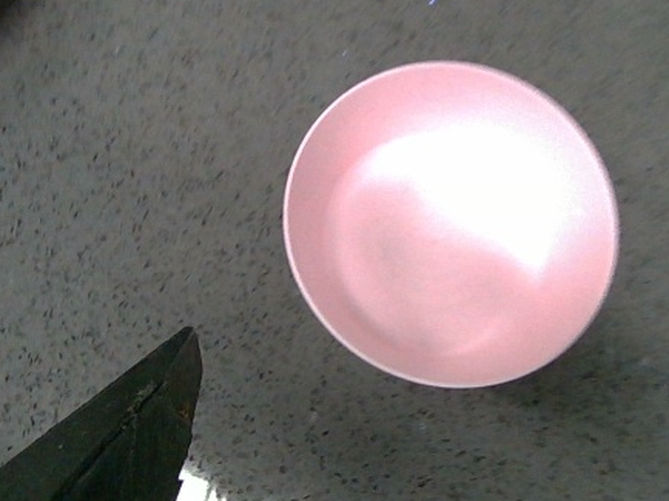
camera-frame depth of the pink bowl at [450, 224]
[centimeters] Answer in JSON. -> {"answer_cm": 26.3}
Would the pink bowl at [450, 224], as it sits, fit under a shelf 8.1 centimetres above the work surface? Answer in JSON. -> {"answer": true}
